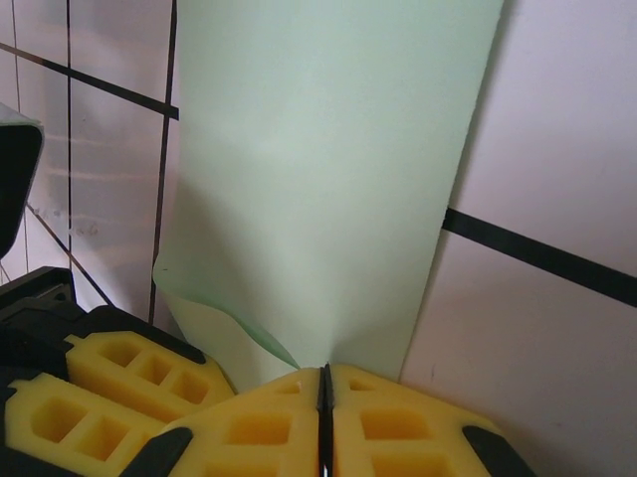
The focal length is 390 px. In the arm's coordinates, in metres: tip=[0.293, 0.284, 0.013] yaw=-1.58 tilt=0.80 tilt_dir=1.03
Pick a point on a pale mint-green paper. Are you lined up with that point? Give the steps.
Pale mint-green paper: at (325, 109)
Where the gripper would land if lowered vertically: (336, 382)
Error right in the image ≈ 0.000 m
Error up in the image ≈ 0.064 m
Image right, in the arm's axes = (cos(yaw), sin(yaw)) = (cos(-1.58), sin(-1.58)) = (-0.009, -1.000)
Image up, in the arm's axes = (-sin(yaw), cos(yaw)) = (1.000, -0.009)
Move = error right · image right + error up · image up = 0.000 · (-0.009, -1.000) + 0.064 · (1.000, -0.009) = (0.064, -0.001) m
Target = tip + move = (0.293, 0.284) + (0.064, -0.001) = (0.357, 0.283) m
Distance to move = √(0.064² + (-0.001)²) = 0.064 m
Lined up (within 0.02 m)? 0.064 ≥ 0.02, so no
